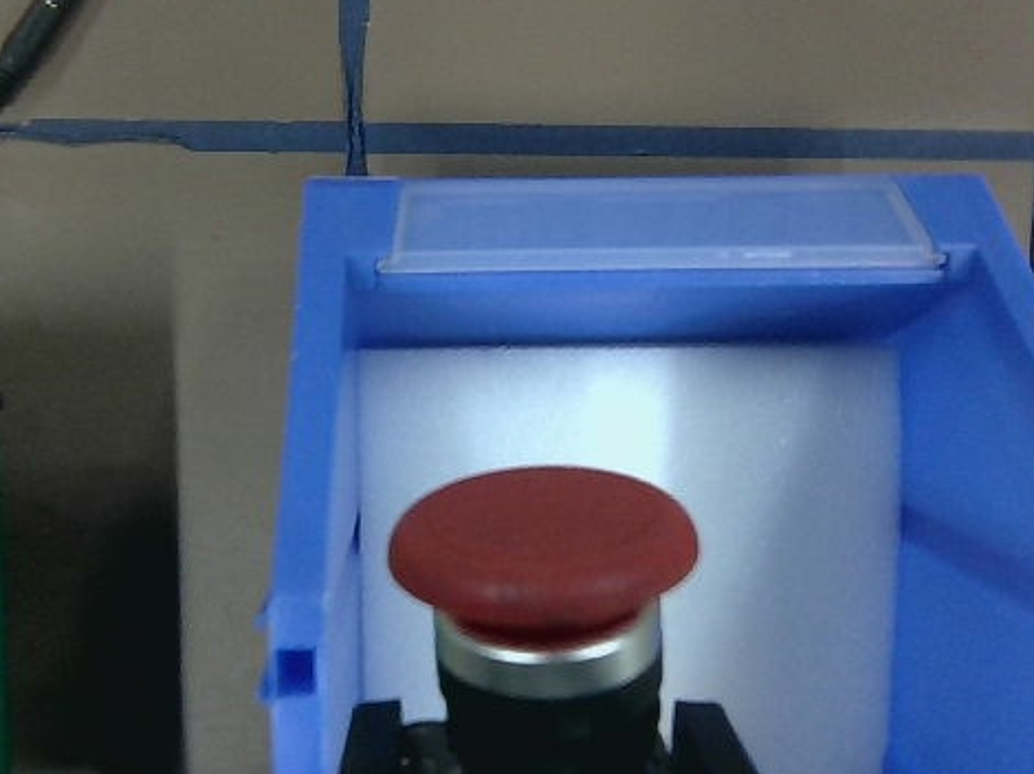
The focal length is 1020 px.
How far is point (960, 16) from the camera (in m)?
0.35
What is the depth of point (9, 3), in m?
0.33
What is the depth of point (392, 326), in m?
0.30
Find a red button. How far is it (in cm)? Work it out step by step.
Location: (537, 555)
Opposite edges: (390, 556), (696, 556)
Size in pixels = 696 - 390 = 306 px
Actual size ≈ 4.1 cm
Distance from the camera = focal length * actual size / size in pixels = 1020 * 4.1 / 306 = 13.7 cm
